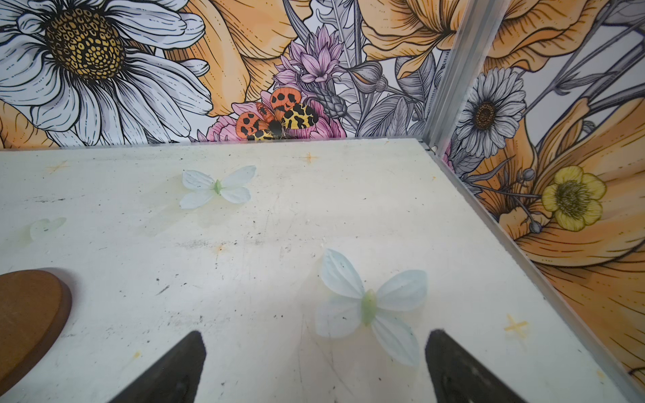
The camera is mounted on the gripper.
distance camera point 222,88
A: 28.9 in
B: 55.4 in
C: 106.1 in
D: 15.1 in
D
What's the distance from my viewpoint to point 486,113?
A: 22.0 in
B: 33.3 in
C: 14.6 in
C
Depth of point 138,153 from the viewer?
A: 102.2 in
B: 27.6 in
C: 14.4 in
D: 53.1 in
C
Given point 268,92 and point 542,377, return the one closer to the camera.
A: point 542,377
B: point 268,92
A
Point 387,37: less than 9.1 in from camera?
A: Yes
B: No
B
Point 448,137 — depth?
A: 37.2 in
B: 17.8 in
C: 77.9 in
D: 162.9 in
B
